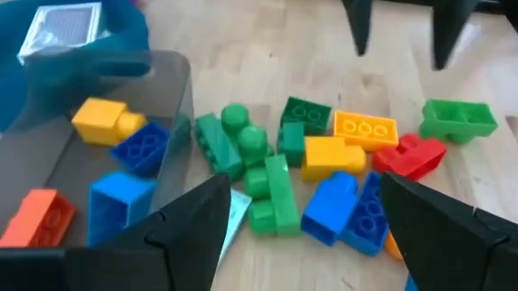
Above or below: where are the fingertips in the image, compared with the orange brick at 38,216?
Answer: above
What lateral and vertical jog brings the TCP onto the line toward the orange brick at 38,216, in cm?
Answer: 18.3 cm to the left and 7.5 cm down
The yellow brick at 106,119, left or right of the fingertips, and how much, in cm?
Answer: 16.8 cm to the left
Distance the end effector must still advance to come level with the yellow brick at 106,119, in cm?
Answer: 16.2 cm
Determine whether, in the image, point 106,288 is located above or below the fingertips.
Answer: below
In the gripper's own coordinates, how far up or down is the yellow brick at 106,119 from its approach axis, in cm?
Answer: 2.7 cm down
